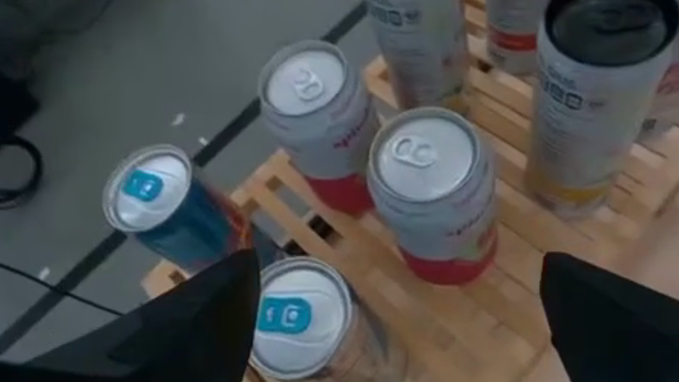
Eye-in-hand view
**pointing at the blue-topped can at (307, 327): required horizontal and vertical move
Use a full sentence.**
The end effector points straight at the blue-topped can at (307, 327) after shifting 3.5cm left and 6.8cm down.

